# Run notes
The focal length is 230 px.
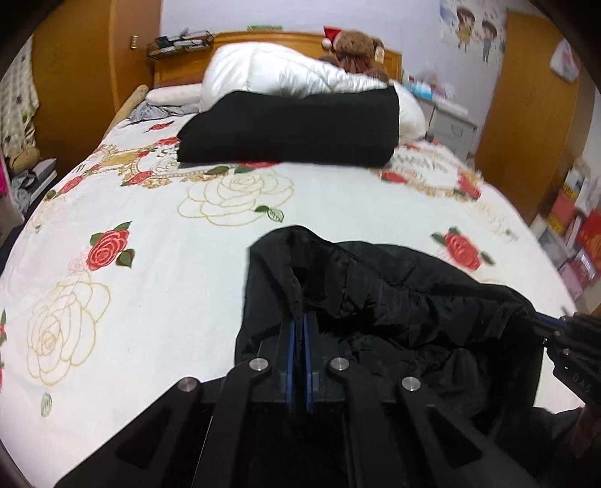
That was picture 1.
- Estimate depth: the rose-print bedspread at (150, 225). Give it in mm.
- 305 mm
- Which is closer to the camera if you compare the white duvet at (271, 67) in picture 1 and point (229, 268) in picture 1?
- Point (229, 268) in picture 1
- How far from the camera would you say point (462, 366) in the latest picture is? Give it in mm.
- 158 mm
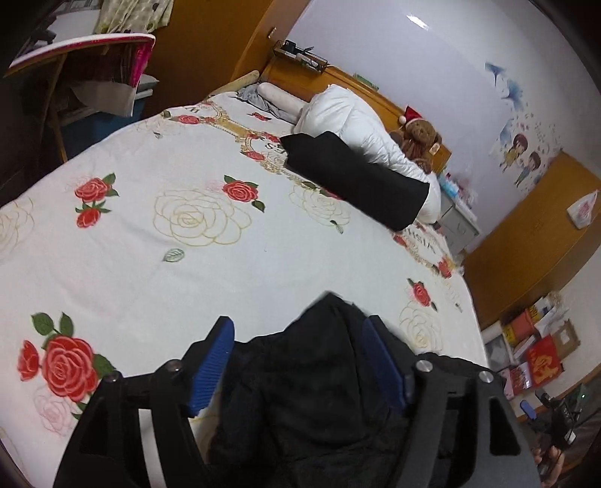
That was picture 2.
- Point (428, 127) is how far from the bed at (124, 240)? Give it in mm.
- 1619 mm
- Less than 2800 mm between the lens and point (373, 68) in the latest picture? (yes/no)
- Yes
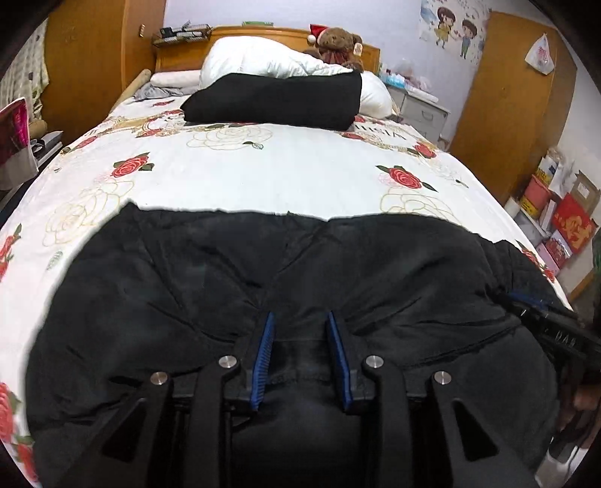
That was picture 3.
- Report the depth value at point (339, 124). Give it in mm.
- 601 mm
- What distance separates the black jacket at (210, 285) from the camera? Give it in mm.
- 150 mm
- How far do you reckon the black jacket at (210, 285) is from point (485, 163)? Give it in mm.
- 2140 mm
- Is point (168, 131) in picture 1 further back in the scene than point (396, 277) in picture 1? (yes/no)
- Yes
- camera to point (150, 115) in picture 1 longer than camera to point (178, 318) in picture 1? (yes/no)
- Yes
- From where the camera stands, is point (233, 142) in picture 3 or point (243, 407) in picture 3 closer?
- Point (243, 407) in picture 3
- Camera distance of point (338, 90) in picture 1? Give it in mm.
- 594 mm
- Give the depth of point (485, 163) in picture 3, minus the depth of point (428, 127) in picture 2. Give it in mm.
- 178 mm
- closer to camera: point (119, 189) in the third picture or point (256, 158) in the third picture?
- Point (119, 189) in the third picture
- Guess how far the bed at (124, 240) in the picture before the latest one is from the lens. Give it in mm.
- 295 mm
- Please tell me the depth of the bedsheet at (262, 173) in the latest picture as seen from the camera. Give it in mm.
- 359 mm
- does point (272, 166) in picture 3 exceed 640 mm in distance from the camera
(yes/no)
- No
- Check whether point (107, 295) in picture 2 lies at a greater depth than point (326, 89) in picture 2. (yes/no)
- No
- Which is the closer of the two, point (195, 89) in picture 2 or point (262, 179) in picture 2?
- Point (262, 179) in picture 2
